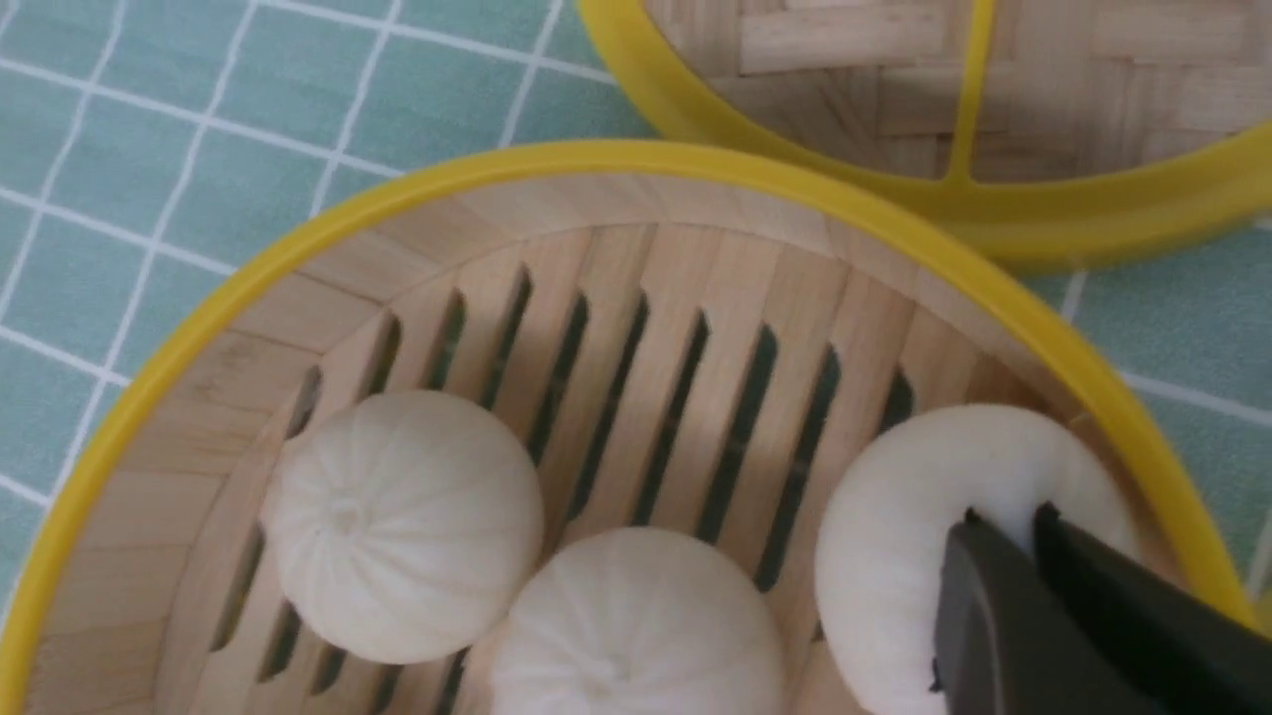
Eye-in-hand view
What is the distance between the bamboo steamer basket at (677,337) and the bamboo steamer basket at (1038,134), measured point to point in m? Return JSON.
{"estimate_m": 0.08}
